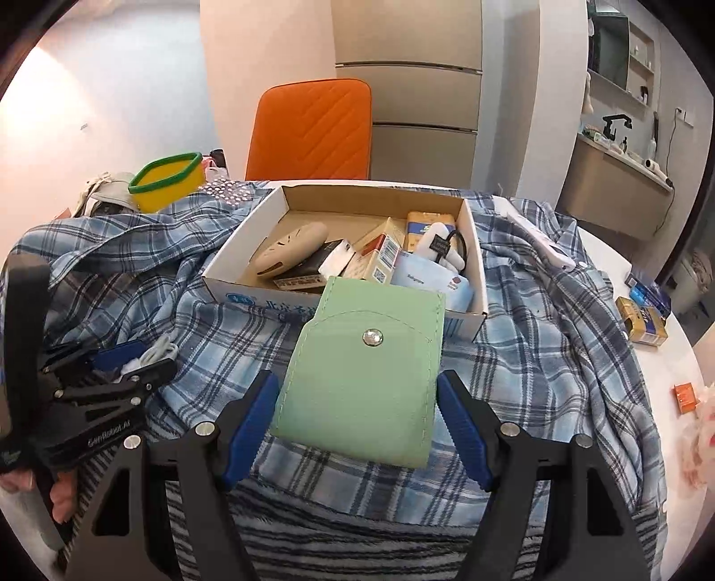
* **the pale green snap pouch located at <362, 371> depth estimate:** 11.9 centimeters
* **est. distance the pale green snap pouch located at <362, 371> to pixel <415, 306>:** 4.5 centimeters
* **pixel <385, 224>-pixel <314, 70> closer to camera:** Pixel <385, 224>
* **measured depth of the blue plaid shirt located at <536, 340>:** 20.4 centimeters
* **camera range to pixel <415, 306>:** 14.0 centimeters
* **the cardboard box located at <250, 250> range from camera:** 29.1 centimeters
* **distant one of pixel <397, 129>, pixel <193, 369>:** Pixel <397, 129>
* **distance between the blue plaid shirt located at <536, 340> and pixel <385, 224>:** 17.1 centimeters
